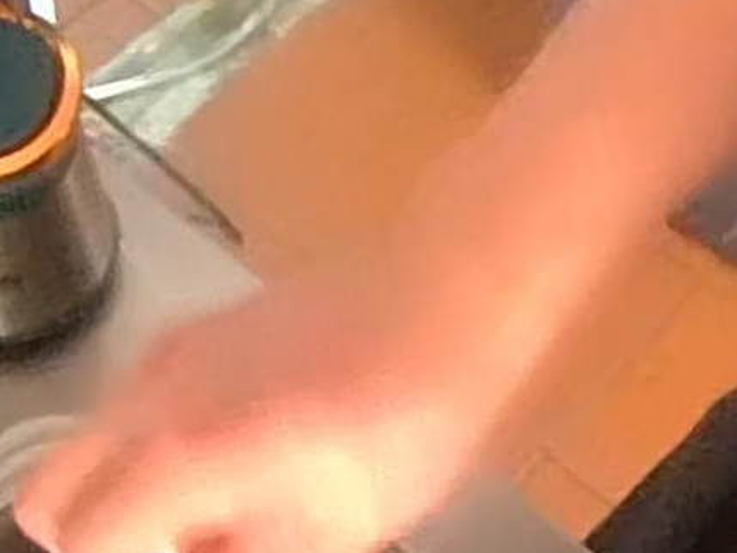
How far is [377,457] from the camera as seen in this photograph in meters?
0.336

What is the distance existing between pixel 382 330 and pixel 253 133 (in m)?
1.326

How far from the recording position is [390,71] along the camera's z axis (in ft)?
5.683

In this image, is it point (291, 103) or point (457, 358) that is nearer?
point (457, 358)

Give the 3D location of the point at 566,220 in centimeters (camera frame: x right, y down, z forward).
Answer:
(4.9, -1.4, 33.9)

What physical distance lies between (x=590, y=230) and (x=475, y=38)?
4.887ft

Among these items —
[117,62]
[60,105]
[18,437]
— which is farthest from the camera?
[117,62]

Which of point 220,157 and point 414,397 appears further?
point 220,157

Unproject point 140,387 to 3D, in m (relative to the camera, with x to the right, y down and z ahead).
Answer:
(-0.060, 0.029, 0.343)

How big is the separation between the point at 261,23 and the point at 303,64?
76 mm

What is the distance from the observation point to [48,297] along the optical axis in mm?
576

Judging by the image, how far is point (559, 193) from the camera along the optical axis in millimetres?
338

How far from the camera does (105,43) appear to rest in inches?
67.26

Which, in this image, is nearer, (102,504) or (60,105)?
(102,504)

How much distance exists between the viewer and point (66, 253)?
1.861ft

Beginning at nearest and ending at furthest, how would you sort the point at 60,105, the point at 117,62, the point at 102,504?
the point at 102,504, the point at 60,105, the point at 117,62

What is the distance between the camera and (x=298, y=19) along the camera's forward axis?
1.724m

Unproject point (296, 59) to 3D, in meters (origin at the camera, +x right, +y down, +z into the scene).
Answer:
(-0.093, -0.281, 1.705)

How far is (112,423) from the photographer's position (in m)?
0.340

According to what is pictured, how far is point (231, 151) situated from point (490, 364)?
4.289 feet

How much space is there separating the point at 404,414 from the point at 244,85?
4.491ft

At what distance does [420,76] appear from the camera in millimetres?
1743
